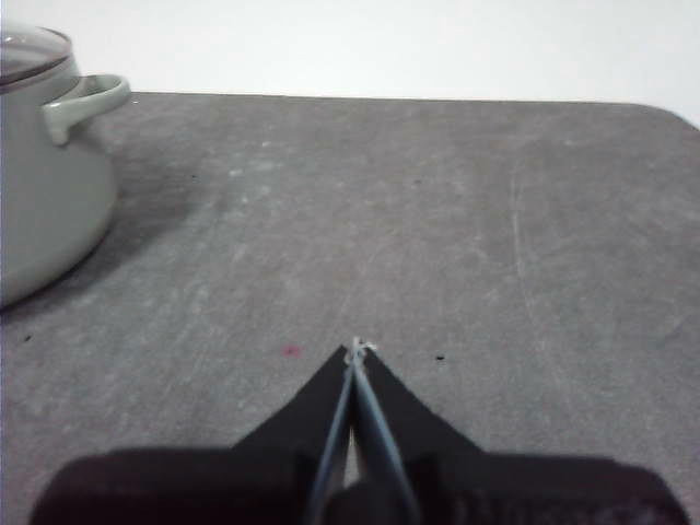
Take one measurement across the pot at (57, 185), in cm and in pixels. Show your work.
Real span ≈ 15.7 cm
Opposite edges: (65, 36), (65, 270)
Span in the image = 270 − 36 = 234 px
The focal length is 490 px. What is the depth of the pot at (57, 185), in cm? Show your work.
Distance = focal length × real span ÷ span in the image = 490 × 15.7 ÷ 234 = 32.9 cm
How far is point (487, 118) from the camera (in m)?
0.667
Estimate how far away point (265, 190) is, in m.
0.476
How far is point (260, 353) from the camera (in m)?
0.297
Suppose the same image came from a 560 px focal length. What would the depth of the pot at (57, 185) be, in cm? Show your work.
Distance = focal length × real span ÷ span in the image = 560 × 15.7 ÷ 234 = 37.6 cm
